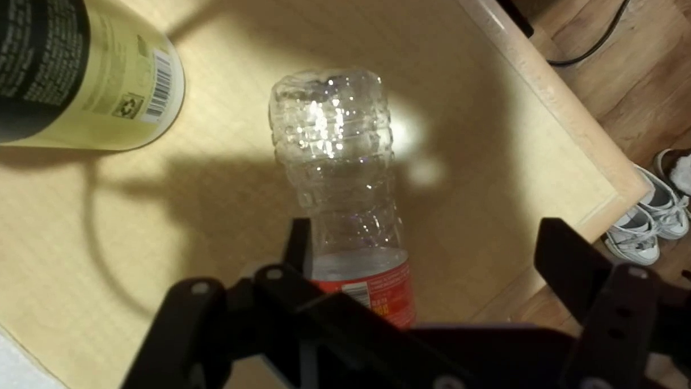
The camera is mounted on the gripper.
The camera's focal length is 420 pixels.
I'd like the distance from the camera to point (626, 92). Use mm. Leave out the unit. 1068
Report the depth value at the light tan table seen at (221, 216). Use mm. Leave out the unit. 282
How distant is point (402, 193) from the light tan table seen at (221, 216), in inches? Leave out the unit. 4.8
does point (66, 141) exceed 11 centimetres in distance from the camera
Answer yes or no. yes
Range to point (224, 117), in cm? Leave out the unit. 27.5
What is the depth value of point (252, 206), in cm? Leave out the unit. 28.1
